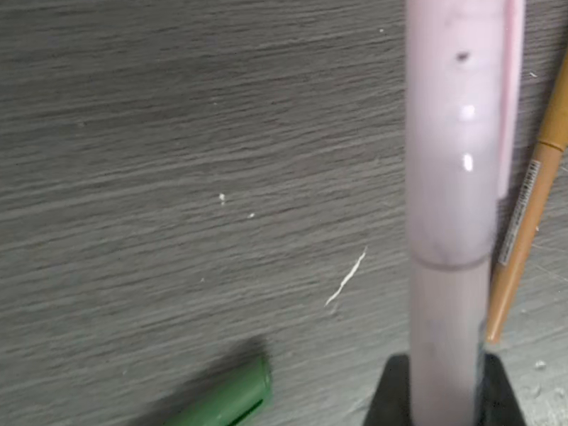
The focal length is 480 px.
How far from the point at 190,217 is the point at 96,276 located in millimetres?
36

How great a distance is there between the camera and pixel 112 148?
20.5cm

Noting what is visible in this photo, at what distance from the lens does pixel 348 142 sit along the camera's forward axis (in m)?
0.195

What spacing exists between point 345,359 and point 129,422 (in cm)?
7.9

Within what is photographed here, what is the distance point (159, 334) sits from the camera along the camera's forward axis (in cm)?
21.2

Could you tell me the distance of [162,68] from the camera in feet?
0.655

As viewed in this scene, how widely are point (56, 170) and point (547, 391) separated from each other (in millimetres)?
212

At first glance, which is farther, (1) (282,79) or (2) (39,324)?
(2) (39,324)

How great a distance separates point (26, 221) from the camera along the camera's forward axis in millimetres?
211

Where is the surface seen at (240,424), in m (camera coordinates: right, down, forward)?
(-0.012, 0.072, 0.211)

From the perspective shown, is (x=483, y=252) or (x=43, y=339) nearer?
(x=483, y=252)

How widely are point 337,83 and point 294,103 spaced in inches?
0.72

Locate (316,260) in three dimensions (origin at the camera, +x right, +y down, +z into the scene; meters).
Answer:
(0.015, 0.017, 0.203)

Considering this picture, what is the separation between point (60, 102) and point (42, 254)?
5.1cm

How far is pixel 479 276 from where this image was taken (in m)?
0.063

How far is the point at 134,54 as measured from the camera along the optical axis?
0.200m

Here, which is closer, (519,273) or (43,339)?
(519,273)

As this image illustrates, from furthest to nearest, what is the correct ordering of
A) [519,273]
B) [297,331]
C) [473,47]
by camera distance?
[297,331] > [519,273] > [473,47]

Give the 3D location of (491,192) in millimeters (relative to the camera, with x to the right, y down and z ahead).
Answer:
(26, -2, 57)

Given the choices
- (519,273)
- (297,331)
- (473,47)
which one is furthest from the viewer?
(297,331)

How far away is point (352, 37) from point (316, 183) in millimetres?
58

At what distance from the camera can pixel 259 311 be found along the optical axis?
208 millimetres

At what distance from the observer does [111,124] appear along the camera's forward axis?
204mm
